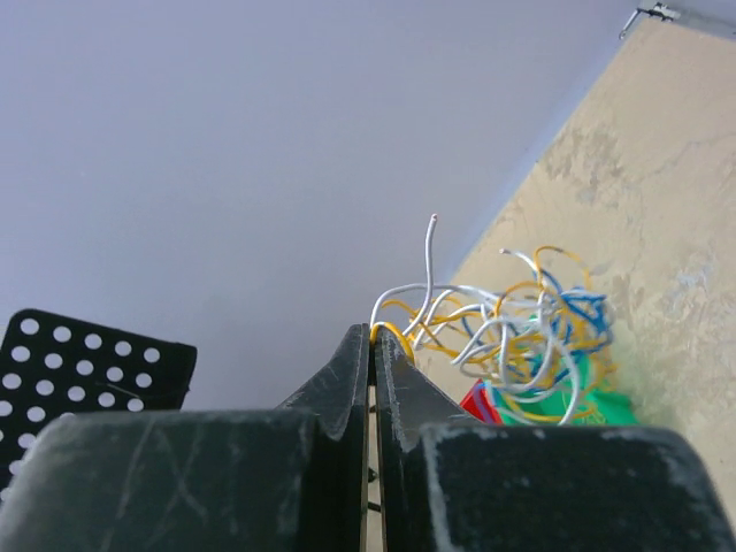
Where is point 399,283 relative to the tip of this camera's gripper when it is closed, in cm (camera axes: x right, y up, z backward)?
(4.8, 1.7, -80.4)

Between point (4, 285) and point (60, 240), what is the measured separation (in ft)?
0.543

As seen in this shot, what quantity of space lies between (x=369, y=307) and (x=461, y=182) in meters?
0.332

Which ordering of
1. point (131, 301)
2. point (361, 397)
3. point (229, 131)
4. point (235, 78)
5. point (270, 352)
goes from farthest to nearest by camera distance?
point (270, 352), point (131, 301), point (229, 131), point (235, 78), point (361, 397)

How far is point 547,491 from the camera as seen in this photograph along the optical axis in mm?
30

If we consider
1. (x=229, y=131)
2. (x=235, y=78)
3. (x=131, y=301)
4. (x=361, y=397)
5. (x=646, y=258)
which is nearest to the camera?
(x=361, y=397)

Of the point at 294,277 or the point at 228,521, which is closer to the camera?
the point at 228,521

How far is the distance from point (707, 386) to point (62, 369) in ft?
2.763

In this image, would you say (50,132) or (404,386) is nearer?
(404,386)

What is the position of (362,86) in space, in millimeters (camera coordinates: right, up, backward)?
(-22, 306, -703)

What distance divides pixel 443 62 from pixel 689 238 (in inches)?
16.85

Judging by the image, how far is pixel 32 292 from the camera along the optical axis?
86.2 centimetres

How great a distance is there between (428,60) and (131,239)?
0.602m

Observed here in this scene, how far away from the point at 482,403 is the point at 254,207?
50.8cm

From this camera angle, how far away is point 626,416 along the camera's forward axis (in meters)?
0.480

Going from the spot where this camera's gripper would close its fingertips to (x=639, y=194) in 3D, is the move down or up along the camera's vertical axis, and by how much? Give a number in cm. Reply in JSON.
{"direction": "up", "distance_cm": 13.1}

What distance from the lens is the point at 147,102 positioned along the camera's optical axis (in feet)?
2.228

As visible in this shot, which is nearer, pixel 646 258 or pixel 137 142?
pixel 646 258

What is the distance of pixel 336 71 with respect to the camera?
68.5cm

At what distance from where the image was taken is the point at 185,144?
2.378ft

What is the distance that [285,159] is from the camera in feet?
2.497

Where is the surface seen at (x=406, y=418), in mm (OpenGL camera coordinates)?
(5, -22, -75)

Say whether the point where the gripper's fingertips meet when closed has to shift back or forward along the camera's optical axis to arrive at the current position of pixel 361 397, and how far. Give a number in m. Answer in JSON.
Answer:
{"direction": "back", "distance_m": 0.062}

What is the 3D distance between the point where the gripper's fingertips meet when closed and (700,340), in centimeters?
46.0

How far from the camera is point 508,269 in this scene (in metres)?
0.767

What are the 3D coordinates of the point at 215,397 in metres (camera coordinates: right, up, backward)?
(-0.398, -0.282, -1.110)

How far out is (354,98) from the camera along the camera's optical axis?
2.340 feet
